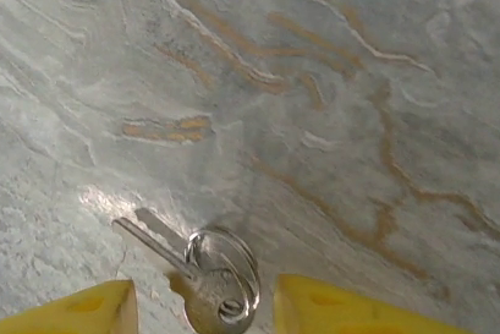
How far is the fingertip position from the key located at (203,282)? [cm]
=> The gap is 2.0cm.
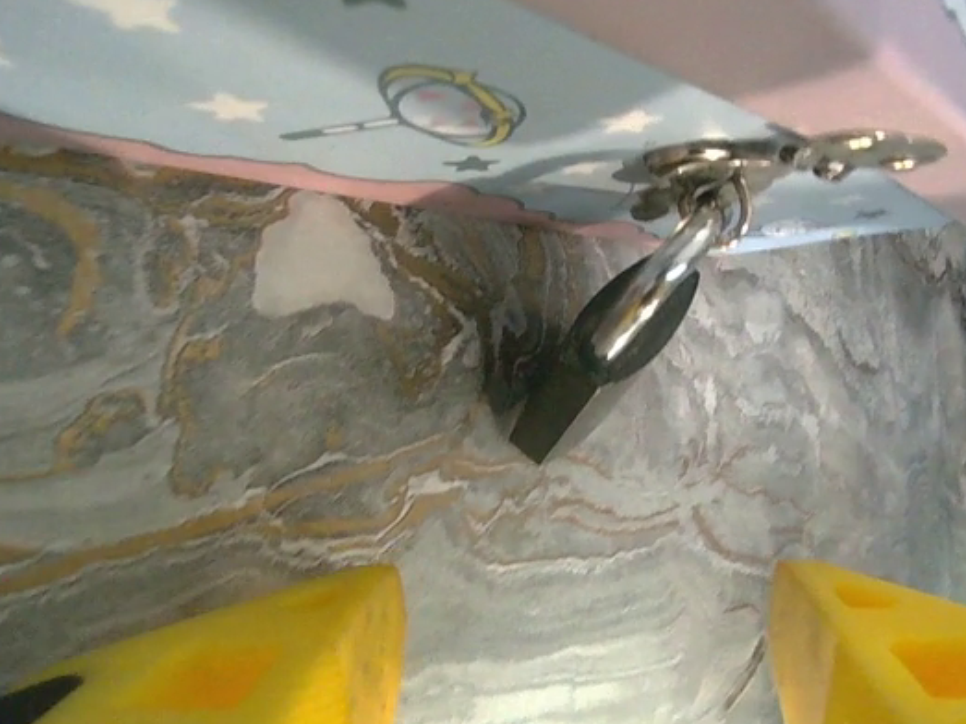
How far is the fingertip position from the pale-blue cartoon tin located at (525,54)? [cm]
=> The gap is 6.7cm.
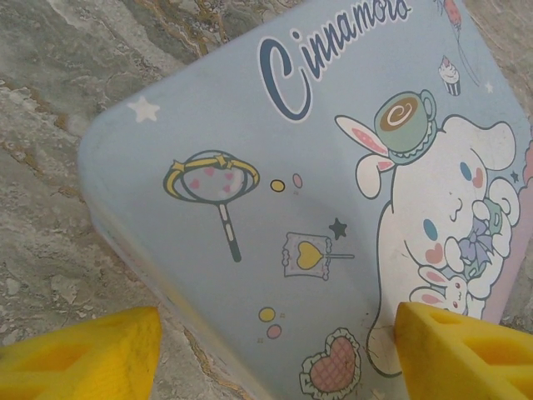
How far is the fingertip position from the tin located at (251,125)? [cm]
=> The gap is 5.5cm.
